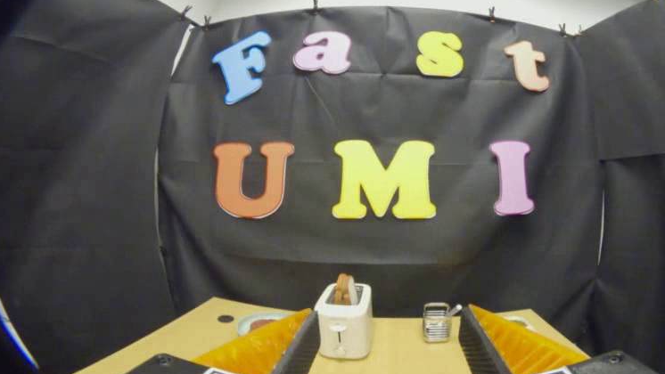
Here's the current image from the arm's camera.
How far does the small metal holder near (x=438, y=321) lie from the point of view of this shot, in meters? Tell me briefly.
About 0.645 meters from the camera.
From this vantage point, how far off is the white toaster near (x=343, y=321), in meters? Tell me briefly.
It's roughly 0.570 meters from the lens.
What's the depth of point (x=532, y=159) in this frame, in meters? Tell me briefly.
The camera is 0.872 meters from point (x=532, y=159).
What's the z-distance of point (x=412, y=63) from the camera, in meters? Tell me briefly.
Looks like 0.986 meters.
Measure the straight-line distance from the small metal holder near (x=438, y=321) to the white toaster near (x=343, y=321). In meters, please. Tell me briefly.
Close to 0.267 meters.
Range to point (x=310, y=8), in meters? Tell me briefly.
The camera is 1.079 meters from point (x=310, y=8).
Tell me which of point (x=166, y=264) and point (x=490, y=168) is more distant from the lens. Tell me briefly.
My answer is point (x=166, y=264).
